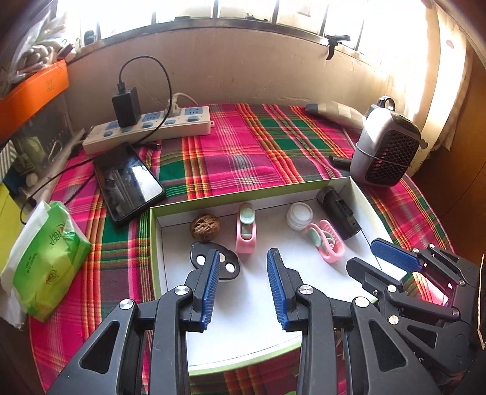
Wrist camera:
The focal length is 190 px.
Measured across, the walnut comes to 0.029 m.
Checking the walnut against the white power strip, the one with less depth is the walnut.
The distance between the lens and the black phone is 0.206 m.
